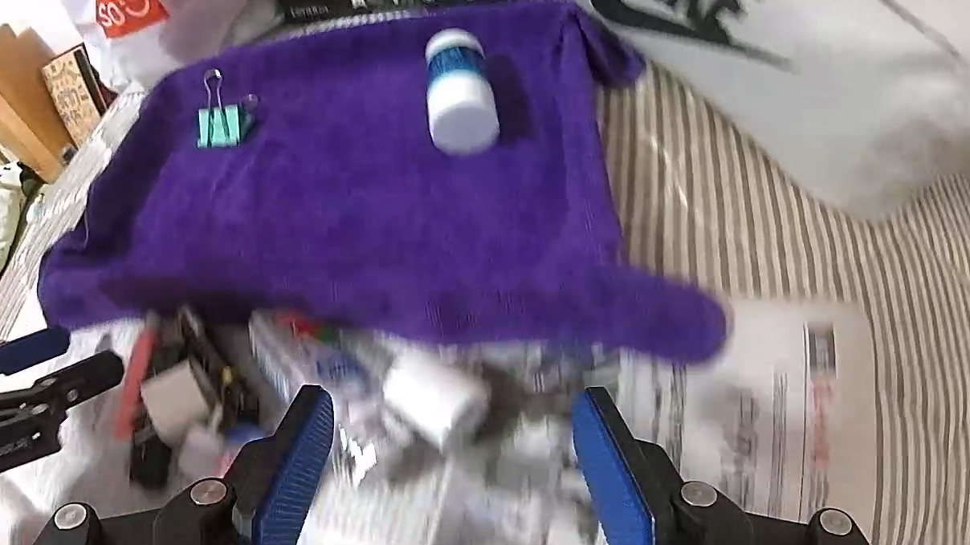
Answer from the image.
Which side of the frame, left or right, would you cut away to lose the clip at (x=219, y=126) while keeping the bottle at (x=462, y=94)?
left
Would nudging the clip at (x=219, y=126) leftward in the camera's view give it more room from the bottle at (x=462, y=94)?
yes
